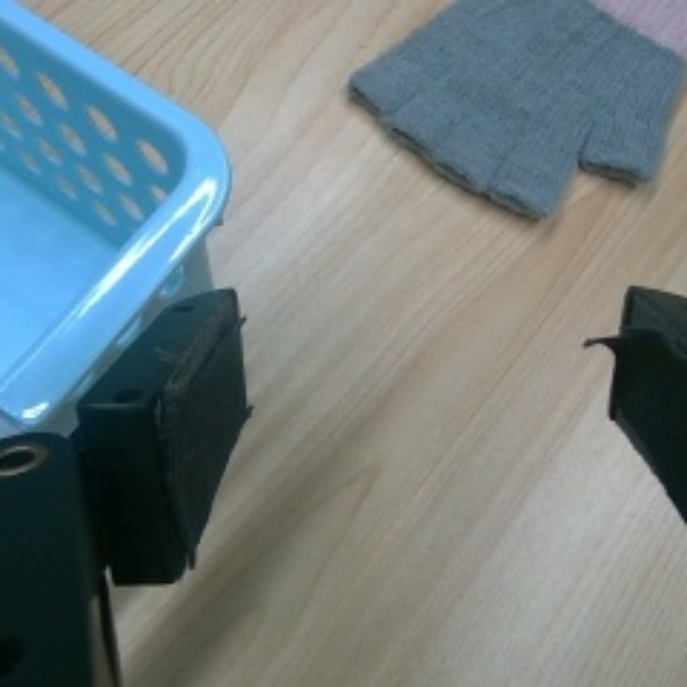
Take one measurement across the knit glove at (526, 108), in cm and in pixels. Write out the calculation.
Actual span ~ 12.1 cm
Opposite edges: (373, 108), (671, 108)
Apparent span = 671 - 373 = 298 px
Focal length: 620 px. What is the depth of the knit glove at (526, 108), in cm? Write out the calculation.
Distance = focal length * actual span / apparent span = 620 * 12.1 / 298 = 25.2 cm
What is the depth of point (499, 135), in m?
0.24
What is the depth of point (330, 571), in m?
0.17
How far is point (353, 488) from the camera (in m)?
0.18
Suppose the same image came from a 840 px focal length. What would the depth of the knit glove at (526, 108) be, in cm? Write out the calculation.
Distance = focal length * actual span / apparent span = 840 * 12.1 / 298 = 34.1 cm
